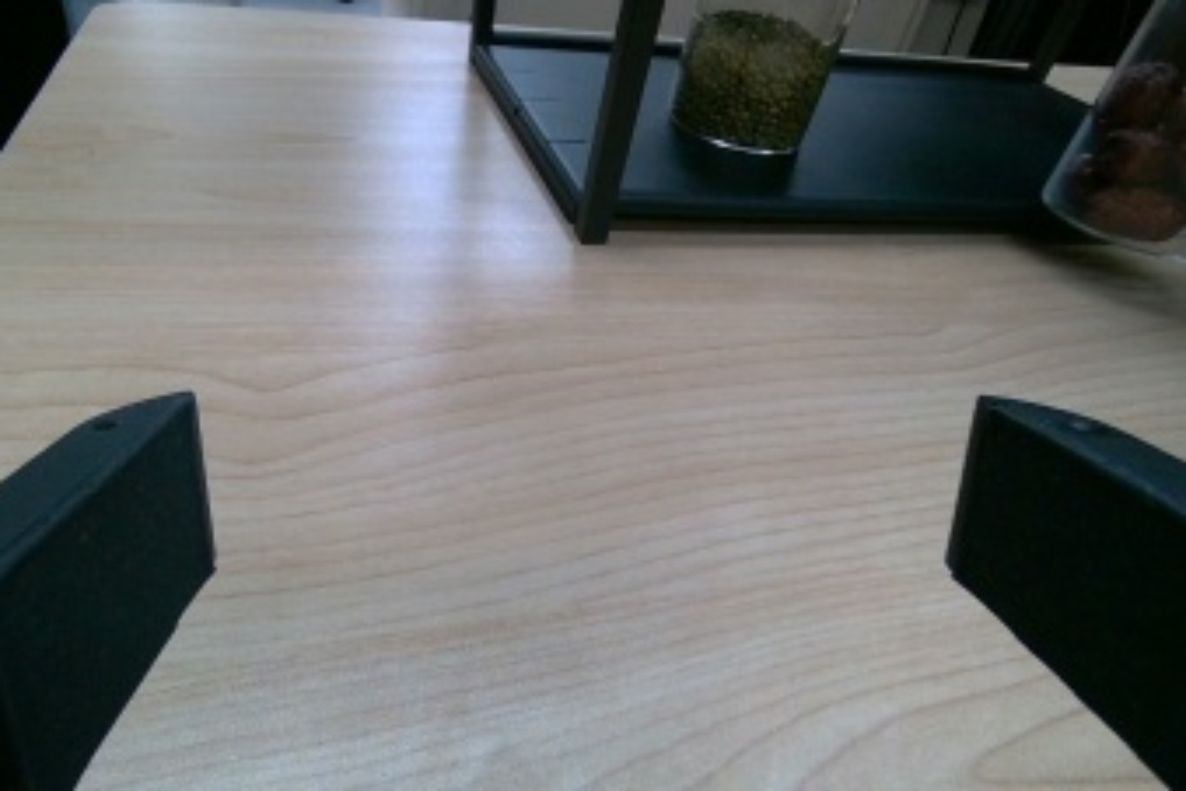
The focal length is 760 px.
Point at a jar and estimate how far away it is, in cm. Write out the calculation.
Location: (778, 1)
Edges: (695, 16), (831, 61)
Size in pixels = sqrt((831 - 695)^2 + (61 - 16)^2) = 143 px
Physical size: about 6.1 cm
Depth = focal length * physical size / size in pixels = 760 * 6.1 / 143 = 32.4 cm
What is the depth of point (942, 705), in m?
0.145
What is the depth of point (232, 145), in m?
0.299
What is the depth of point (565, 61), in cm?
39.9
